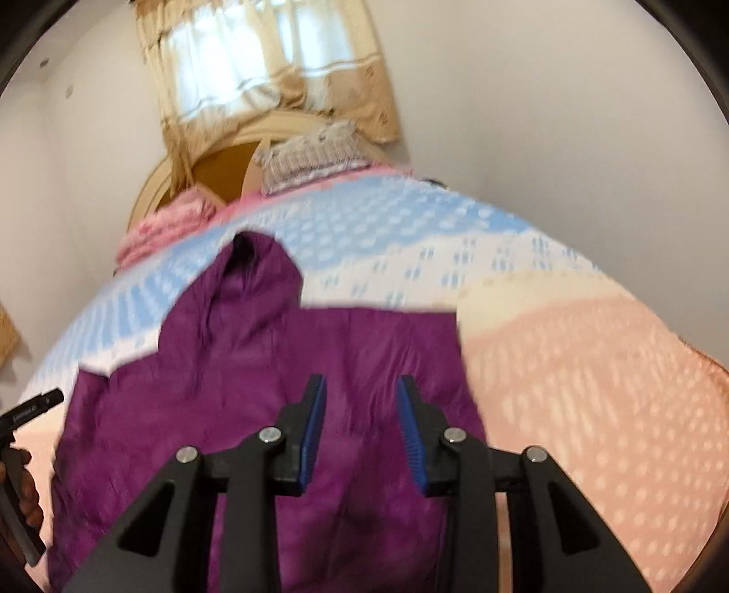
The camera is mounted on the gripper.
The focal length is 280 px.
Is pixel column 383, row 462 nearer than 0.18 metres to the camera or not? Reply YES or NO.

YES

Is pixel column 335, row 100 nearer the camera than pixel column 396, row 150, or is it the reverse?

Pixel column 335, row 100 is closest.

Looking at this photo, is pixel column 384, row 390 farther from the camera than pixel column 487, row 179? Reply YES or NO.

NO

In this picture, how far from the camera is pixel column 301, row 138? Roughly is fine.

Estimated at 1.3 metres.

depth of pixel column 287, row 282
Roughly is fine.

Maybe 0.4 metres.

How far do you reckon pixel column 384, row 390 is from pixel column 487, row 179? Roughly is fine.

Roughly 1.9 metres.

